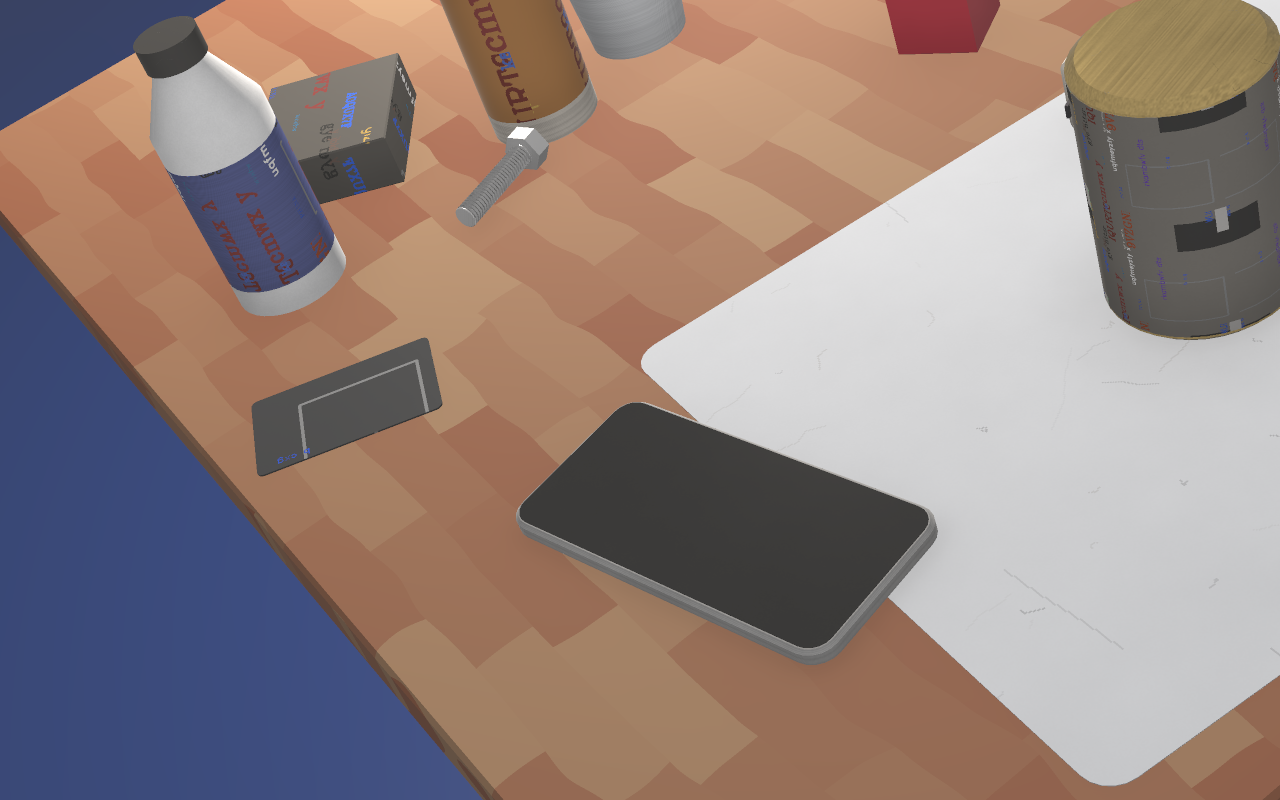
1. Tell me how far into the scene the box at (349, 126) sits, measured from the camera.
97.7 cm
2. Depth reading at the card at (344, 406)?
84.6 cm
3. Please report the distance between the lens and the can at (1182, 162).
66.0 cm
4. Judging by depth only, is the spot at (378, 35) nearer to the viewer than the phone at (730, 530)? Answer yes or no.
No
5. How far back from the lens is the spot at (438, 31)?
108.8 cm
